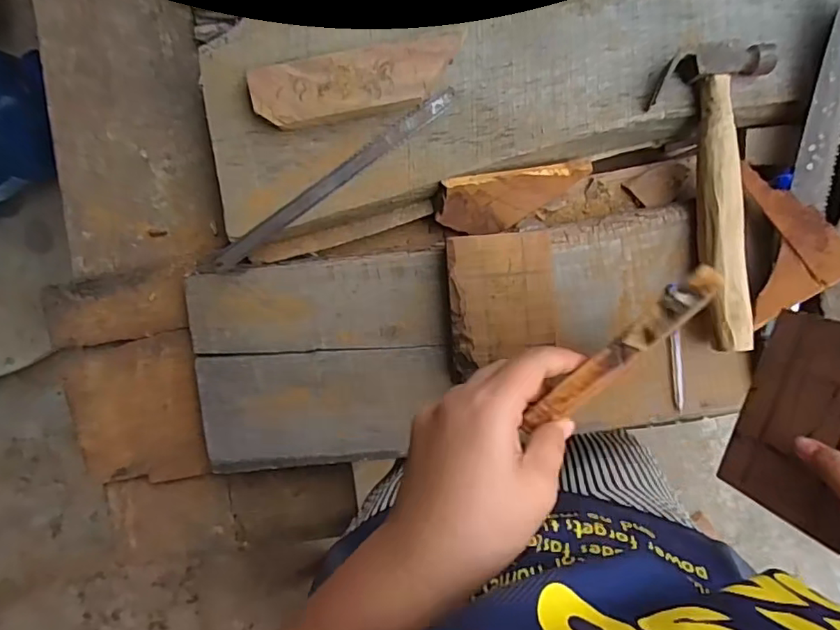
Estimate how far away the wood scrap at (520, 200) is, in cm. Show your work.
Edge pixels: (437, 194), (591, 172)
Physical size across the view ≈ 16.4 cm
Apparent size = √((591 − 437)² + (194 − 172)²) = 156 px
Focal length ≈ 550 px
Depth = focal length × physical size / apparent size = 550 × 16.4 / 156 = 57.8 cm
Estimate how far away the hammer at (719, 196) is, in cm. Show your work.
Edge pixels: (738, 41), (713, 344)
Physical size across the view ≈ 30.0 cm
Apparent size = √((738 − 713)² + (344 − 41)²) = 304 px
Depth = focal length × physical size / apparent size = 550 × 30.0 / 304 = 54.3 cm
